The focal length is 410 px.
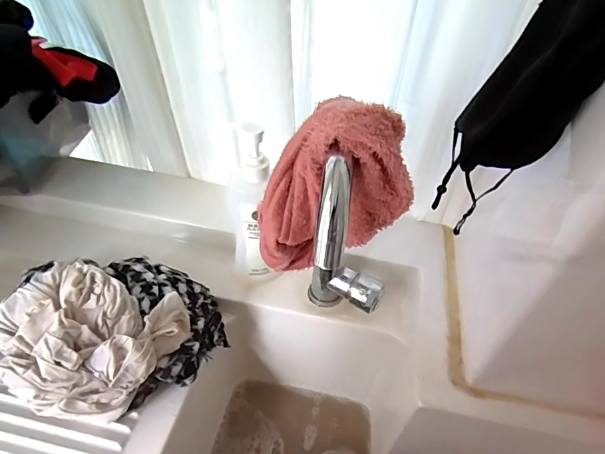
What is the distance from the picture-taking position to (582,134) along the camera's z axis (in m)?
0.305

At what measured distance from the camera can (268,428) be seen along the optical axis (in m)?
0.580

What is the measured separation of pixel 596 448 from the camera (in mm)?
429

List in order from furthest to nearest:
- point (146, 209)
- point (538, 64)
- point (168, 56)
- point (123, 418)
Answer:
point (146, 209) → point (168, 56) → point (123, 418) → point (538, 64)

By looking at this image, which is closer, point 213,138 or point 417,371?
point 417,371

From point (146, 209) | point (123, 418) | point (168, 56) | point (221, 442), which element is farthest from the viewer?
point (146, 209)

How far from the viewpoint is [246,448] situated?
0.562 m

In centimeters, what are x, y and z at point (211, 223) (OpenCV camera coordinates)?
(-18.1, -0.7, 83.0)

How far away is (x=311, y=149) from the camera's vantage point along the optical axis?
0.288 m

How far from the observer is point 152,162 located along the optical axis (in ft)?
2.138

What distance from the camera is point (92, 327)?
416 millimetres

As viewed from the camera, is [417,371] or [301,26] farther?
[301,26]

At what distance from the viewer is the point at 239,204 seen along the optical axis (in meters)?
0.476

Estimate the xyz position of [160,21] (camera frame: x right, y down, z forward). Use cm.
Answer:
(-16.4, -23.7, 48.2)

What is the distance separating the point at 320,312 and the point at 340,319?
0.092 feet

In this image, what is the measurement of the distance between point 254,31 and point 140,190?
0.407 m

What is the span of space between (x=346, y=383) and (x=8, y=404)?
41.2 centimetres

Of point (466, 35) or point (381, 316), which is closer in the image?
point (466, 35)

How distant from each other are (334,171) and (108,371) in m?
0.300

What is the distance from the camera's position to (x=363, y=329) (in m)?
0.533

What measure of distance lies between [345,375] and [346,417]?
73 mm

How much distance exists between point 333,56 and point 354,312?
33.6cm

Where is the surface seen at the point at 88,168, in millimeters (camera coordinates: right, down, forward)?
(-347, -95, 684)
